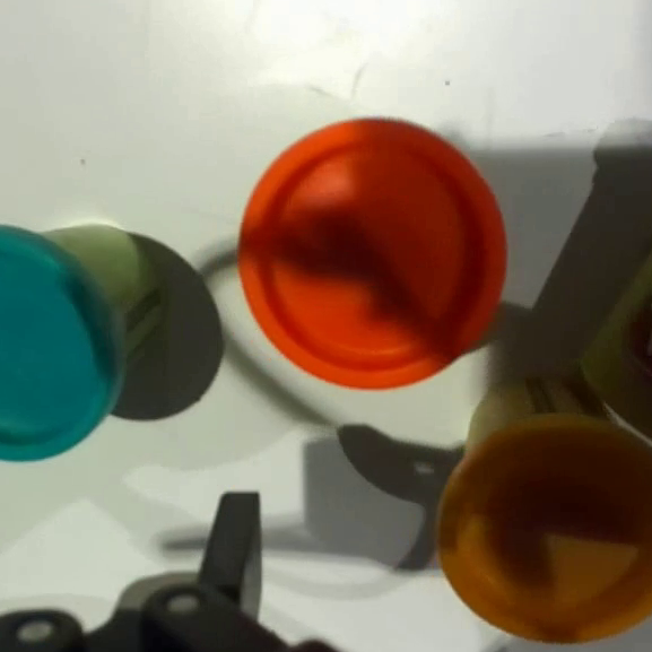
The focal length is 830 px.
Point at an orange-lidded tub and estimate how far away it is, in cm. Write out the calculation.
Location: (564, 550)
Edge pixels: (466, 605), (638, 437)
Size in pixels = √((638 − 466)² + (605 − 437)²) = 240 px
Actual size ≈ 5.1 cm
Depth = focal length × actual size ÷ size in pixels = 830 × 5.1 ÷ 240 = 17.6 cm
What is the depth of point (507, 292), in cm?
20.8
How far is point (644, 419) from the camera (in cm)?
17.6
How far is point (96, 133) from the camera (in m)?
0.21
